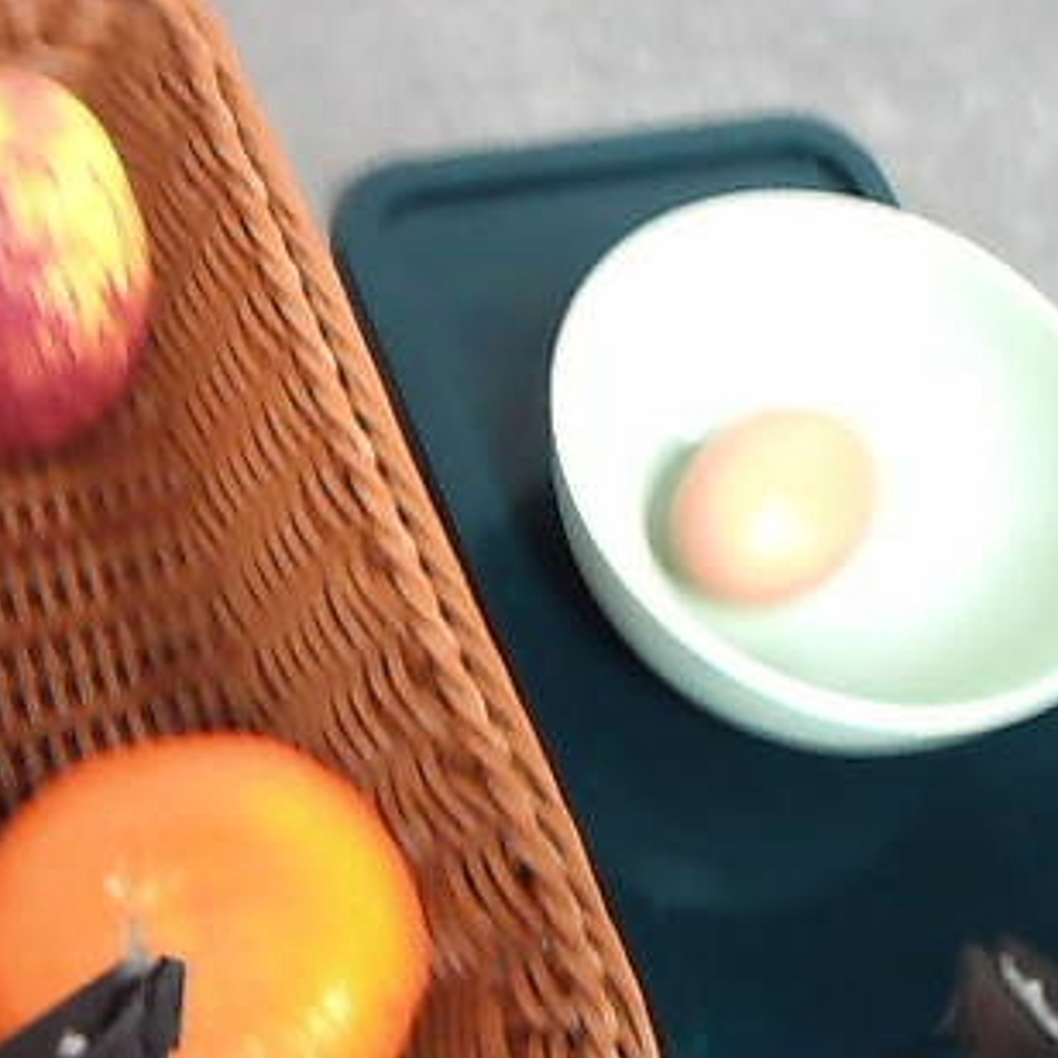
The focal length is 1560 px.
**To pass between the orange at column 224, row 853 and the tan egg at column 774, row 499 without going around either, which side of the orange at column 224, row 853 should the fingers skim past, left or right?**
Right.

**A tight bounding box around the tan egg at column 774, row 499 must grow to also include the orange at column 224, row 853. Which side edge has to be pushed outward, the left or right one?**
Left.

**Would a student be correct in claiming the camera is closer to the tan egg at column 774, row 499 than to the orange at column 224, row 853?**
No.

